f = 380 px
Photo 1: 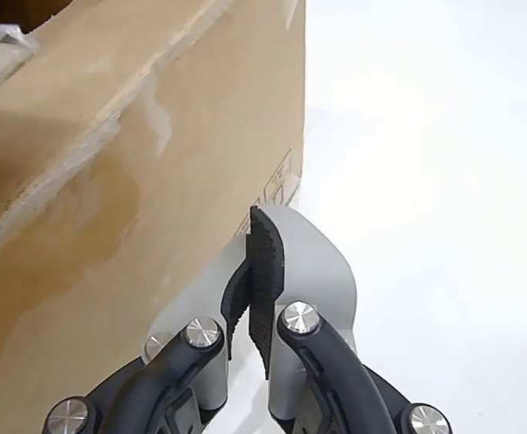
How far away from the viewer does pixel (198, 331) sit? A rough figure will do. 8 centimeters
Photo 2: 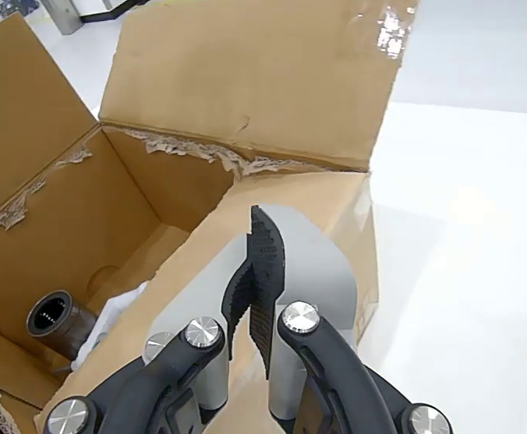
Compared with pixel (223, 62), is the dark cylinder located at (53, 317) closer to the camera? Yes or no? No
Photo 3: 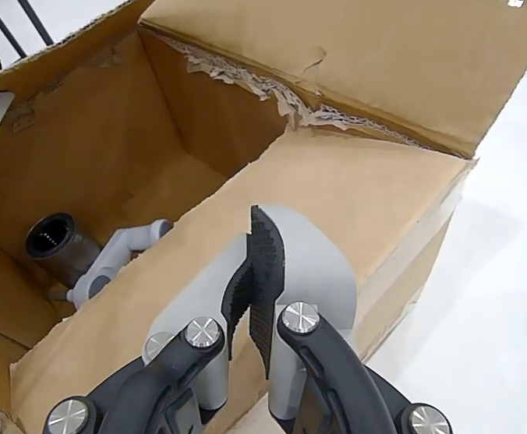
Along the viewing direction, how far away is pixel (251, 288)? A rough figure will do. 11 centimeters
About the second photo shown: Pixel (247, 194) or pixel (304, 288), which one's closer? Pixel (304, 288)
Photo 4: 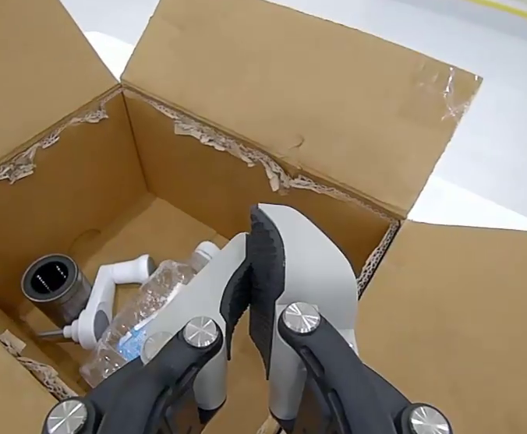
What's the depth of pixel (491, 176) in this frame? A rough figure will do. 140 centimeters
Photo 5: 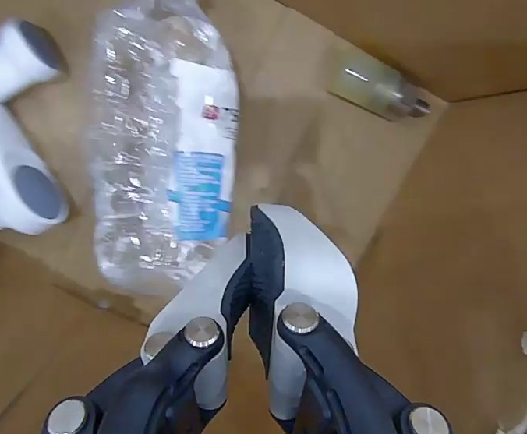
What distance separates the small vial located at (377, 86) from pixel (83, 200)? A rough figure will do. 19 centimeters
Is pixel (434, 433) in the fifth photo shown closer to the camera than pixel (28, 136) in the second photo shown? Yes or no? Yes
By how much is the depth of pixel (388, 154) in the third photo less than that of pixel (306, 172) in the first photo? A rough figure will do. 7 centimeters
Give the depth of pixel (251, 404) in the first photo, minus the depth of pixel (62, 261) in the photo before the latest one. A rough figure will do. -15 centimeters
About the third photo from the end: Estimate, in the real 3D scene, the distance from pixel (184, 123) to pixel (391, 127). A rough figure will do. 22 centimeters
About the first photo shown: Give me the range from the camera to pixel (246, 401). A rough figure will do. 19 centimeters
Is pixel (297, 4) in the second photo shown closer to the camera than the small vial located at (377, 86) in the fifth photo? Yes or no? No
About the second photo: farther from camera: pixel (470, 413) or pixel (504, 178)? Pixel (504, 178)
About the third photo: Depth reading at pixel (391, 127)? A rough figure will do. 21 centimeters
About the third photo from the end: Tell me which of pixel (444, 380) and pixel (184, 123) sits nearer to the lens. Pixel (444, 380)
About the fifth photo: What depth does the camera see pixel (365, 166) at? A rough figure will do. 24 centimeters
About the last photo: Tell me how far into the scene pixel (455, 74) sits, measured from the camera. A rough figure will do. 19 centimeters
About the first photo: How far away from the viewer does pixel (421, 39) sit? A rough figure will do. 35 centimeters
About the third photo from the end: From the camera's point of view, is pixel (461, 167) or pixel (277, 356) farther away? Pixel (461, 167)
